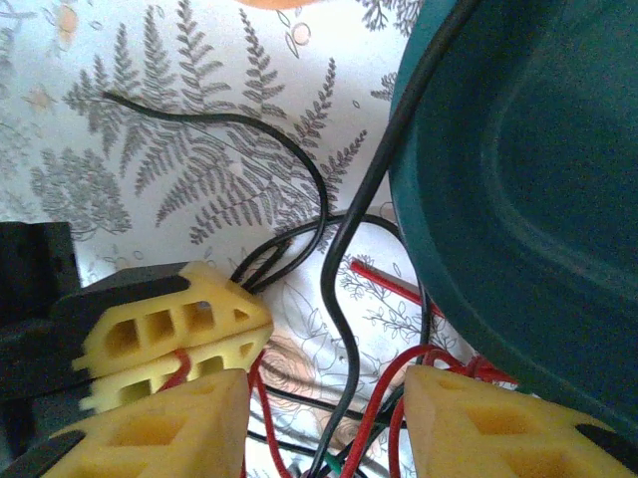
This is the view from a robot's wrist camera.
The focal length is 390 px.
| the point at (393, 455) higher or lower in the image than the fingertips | lower |
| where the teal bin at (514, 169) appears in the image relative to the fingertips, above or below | above |
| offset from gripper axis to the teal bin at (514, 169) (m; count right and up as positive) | [0.059, 0.040] |
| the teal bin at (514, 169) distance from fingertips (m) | 0.086 |
